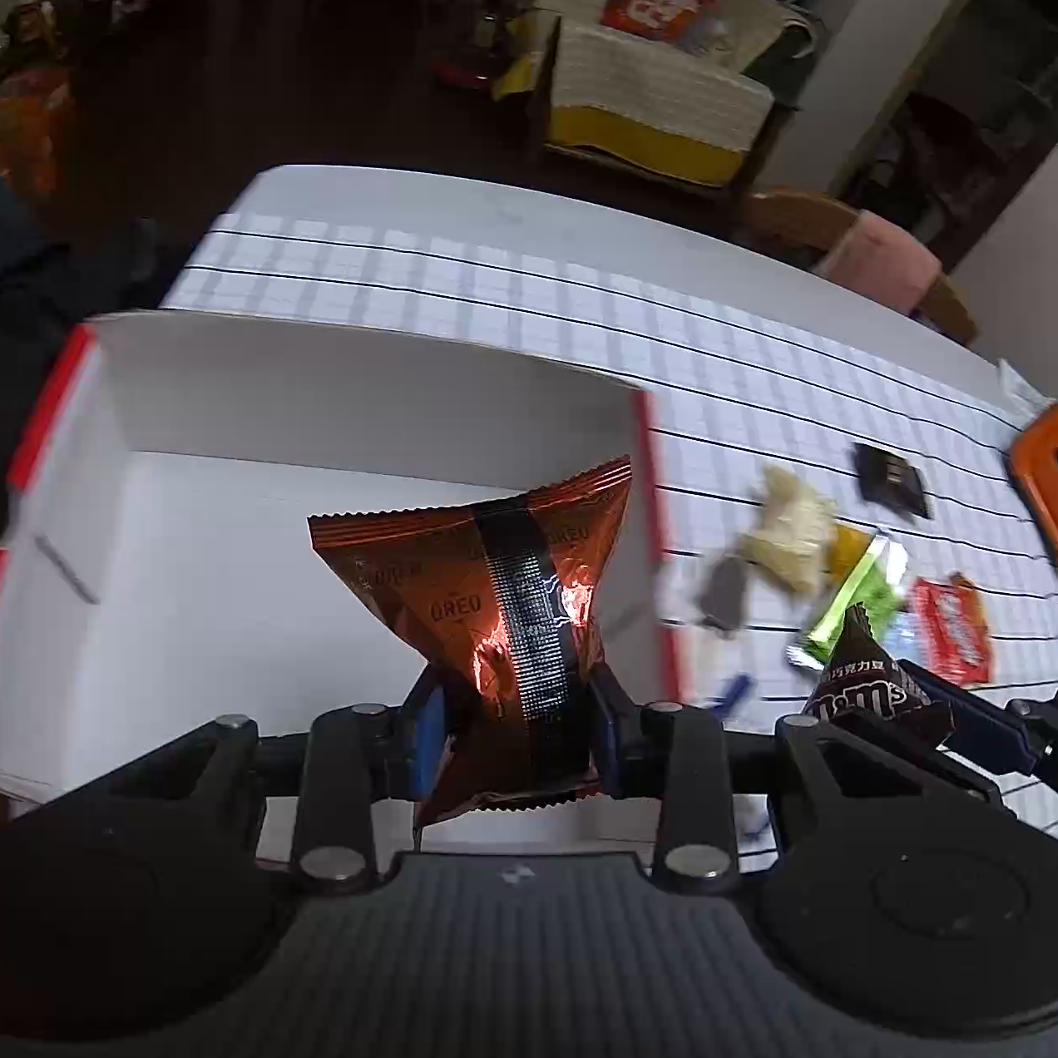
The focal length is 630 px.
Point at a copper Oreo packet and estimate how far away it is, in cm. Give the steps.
Pixel: (487, 586)
Endpoints: (471, 505), (528, 802)
Apparent size = √((528 − 471)² + (802 − 505)²) = 302 px
Physical size ≈ 7.3 cm
Depth = focal length × physical size ÷ apparent size = 630 × 7.3 ÷ 302 = 15.2 cm
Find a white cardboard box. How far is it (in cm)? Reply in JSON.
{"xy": [155, 590], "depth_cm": 28.8}
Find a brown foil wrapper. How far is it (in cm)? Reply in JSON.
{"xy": [862, 676], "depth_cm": 15.9}
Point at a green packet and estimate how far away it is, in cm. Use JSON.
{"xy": [876, 582], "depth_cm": 36.8}
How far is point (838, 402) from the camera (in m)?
0.51
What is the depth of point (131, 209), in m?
1.36
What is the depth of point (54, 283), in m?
0.56
